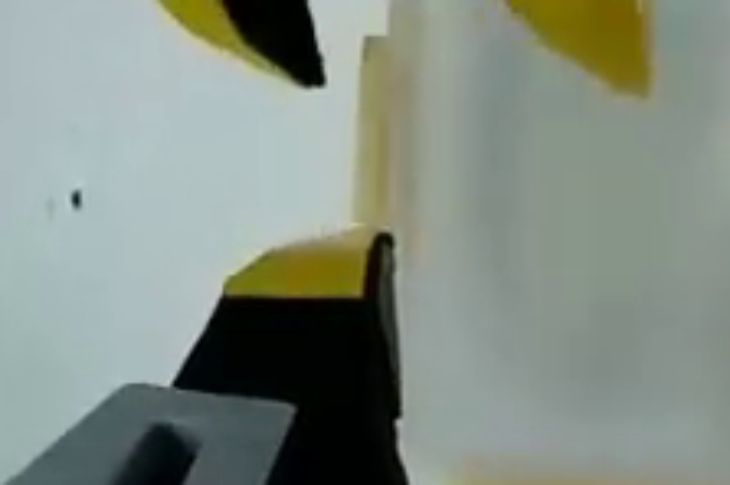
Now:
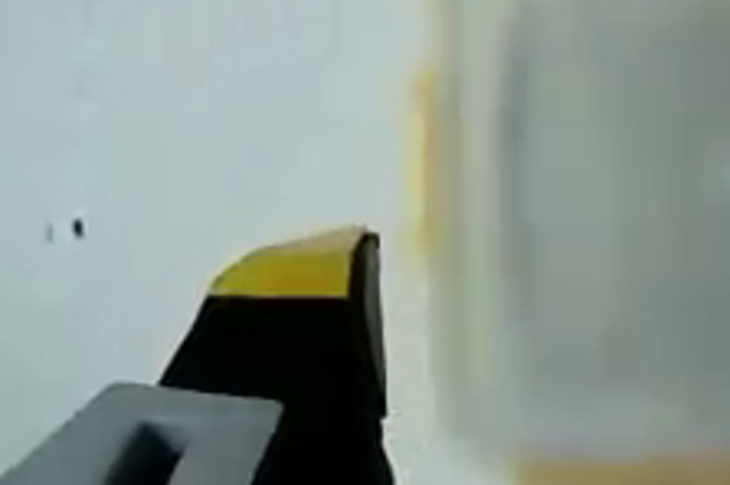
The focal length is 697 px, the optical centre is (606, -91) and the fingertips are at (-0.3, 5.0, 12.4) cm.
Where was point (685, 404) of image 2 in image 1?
[657, 409]
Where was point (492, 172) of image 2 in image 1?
[468, 164]
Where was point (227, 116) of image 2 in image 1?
[224, 93]
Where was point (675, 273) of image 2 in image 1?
[649, 274]
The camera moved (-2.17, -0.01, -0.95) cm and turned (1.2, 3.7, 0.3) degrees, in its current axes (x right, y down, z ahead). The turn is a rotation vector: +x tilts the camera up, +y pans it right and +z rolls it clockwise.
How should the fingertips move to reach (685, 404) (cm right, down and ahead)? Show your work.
Match in image 1: (657, 409)
Lens distortion: too large to triangulate
Estimated depth ~ 18.6 cm
Right of the camera ~ 2.6 cm
Down from the camera ~ 16.3 cm
From the fingertips = (right, down, depth) - fingertips = (2.6, 16.3, 18.6) - (-0.3, 5.0, 12.4) = (2.9, 11.3, 6.2) cm
Would the fingertips close on that exact spot? no
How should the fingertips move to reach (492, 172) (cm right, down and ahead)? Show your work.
Match in image 1: (468, 164)
Lens distortion: noticeable, but triangulation still works here
Without the rotation = (468, 164) rotated by (-1.2, -3.7, -0.3) degrees = (421, 186)
Shift in x = 421 - 492 = -71 px
Pixels from centre = 421 - 606 = -185 px
Depth = (focal length * move right - pixels from centre * move ahead) / shift = (697 * (-2.17) - (-185) * (-0.95)) / (-71) = (-1512.49 - 175.75) / (-71) = -1688.24 / (-71) = 23.8 cm
Right of the camera ~ -4.1 cm
Down from the camera ~ 9.5 cm
From the fingertips = (right, down, depth) - fingertips = (-4.1, 9.5, 23.8) - (-0.3, 5.0, 12.4) = (-3.8, 4.5, 11.4) cm
Would the fingertips close on that exact spot? no
